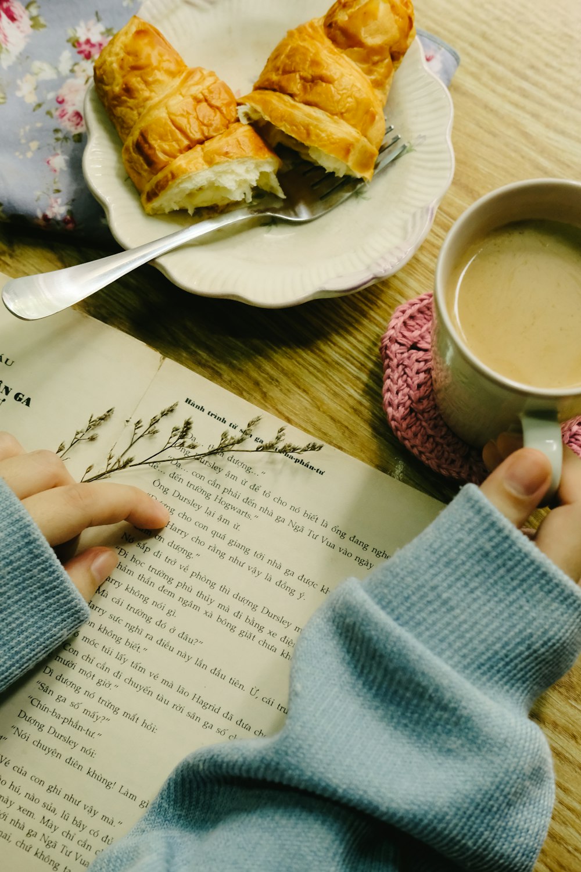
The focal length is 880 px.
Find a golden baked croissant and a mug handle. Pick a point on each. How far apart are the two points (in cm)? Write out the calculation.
Golden baked croissant: pixel (178, 125), depth: about 42.8 cm
Mug handle: pixel (544, 442), depth: about 34.4 cm
Difference across the image: about 21.7 cm
Depth difference = 42.8 - 34.4 = 8.4 cm
Straight-line distance = sqrt(difference across the image^2 + depth difference^2) = sqrt(21.7^2 + 8.4^2) = 23.3 cm
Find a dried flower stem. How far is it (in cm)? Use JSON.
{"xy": [177, 442], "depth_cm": 42.8}
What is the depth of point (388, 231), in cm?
43.0
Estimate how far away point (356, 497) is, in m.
0.420
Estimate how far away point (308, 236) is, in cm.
44.9
